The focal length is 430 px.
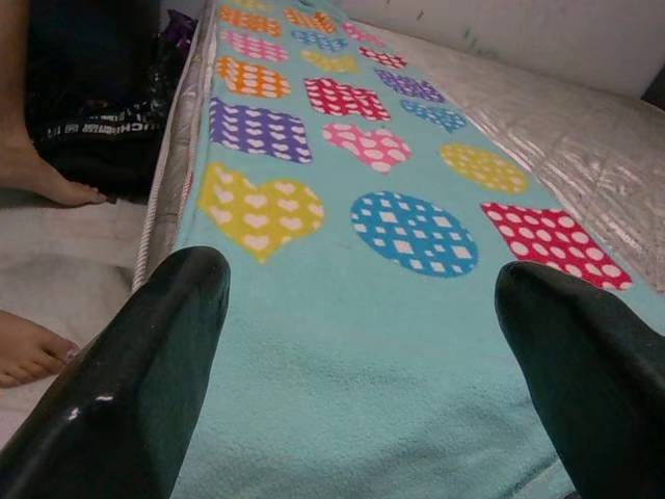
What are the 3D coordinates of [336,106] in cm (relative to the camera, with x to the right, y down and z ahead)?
(-0.2, -20.6, 62.2)

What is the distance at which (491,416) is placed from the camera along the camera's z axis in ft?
0.813

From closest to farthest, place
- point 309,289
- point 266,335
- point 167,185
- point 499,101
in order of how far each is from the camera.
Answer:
1. point 266,335
2. point 309,289
3. point 167,185
4. point 499,101

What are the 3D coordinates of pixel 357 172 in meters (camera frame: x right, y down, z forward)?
(0.023, -0.083, 0.473)

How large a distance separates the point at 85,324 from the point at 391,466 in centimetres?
65.6

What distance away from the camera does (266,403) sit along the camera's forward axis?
0.220m

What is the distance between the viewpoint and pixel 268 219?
0.354 m

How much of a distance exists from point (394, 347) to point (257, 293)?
97 millimetres

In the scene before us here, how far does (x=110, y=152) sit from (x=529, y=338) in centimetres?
98.6

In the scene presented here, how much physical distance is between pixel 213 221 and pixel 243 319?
101 mm

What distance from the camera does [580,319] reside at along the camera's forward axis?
71mm

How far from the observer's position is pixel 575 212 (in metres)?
0.576

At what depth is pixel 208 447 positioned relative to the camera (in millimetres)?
197

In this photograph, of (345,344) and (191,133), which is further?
(191,133)

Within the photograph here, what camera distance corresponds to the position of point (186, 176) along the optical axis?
14.99 inches

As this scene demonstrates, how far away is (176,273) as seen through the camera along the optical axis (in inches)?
3.26

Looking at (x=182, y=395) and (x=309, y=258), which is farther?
(x=309, y=258)

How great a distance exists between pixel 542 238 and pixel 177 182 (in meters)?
0.390

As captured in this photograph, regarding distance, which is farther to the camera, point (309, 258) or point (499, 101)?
point (499, 101)

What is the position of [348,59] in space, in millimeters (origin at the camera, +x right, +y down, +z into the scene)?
(22, -375, 849)

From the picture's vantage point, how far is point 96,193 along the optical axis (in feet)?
2.940

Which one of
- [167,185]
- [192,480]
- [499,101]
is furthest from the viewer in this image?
[499,101]

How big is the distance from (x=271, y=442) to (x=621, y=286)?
1.308ft
